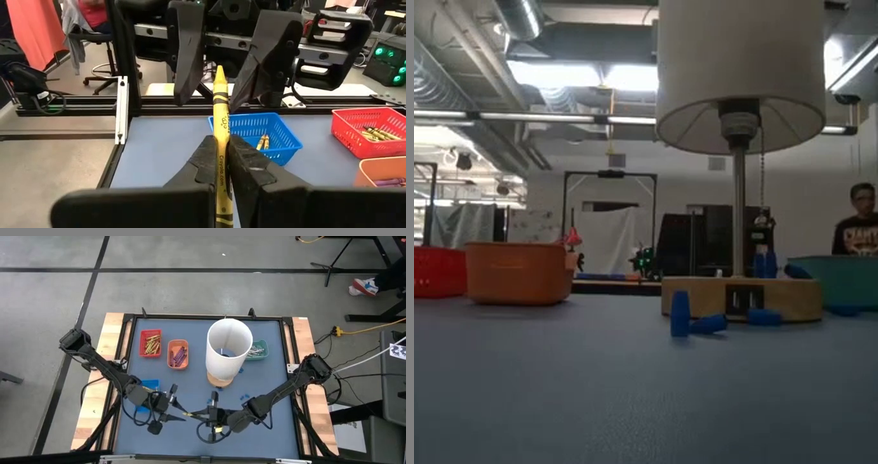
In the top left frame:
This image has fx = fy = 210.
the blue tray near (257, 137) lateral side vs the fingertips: right
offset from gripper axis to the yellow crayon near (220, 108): 1 millimeter to the left; 19 millimeters up
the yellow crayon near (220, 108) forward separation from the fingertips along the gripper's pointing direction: 8 millimeters
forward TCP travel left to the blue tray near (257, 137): 319 millimeters
